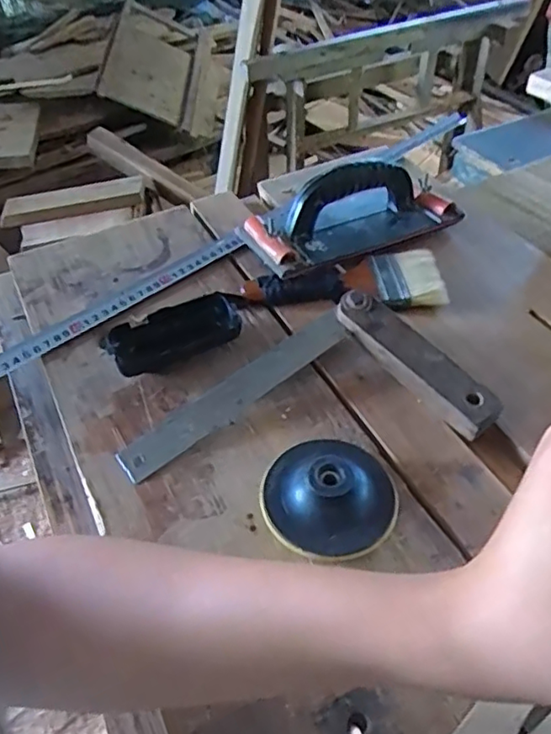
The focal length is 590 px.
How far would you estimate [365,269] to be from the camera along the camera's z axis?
0.571 metres

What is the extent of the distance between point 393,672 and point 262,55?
1379 mm

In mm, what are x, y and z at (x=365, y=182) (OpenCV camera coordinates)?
(90, -185, 594)

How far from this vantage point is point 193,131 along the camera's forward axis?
7.563 feet

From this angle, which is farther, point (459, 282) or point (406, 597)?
point (459, 282)

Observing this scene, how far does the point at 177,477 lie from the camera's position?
428mm

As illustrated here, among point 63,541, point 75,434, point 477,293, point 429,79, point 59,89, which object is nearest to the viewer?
point 63,541

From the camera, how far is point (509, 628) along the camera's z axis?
19.1cm

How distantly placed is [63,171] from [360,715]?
2.368 metres

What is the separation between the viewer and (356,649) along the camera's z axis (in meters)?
0.216

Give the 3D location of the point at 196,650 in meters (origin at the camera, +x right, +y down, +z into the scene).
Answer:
(-0.033, 0.116, 0.247)

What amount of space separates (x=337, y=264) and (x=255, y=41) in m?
0.903

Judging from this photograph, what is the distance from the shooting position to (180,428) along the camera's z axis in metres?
0.448

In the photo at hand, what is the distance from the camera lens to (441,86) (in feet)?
5.567

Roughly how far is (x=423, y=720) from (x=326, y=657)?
0.140 meters

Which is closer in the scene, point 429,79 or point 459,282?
point 459,282

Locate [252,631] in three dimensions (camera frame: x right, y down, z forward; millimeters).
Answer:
(-9, 104, 237)

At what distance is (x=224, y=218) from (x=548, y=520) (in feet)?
1.773

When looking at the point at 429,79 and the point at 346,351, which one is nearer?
the point at 346,351

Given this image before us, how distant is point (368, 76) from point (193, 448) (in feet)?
4.473

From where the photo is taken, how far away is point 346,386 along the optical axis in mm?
487

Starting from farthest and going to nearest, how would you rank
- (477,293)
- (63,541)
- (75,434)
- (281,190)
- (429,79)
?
(429,79), (281,190), (477,293), (75,434), (63,541)

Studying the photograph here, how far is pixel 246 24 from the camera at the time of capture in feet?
3.961
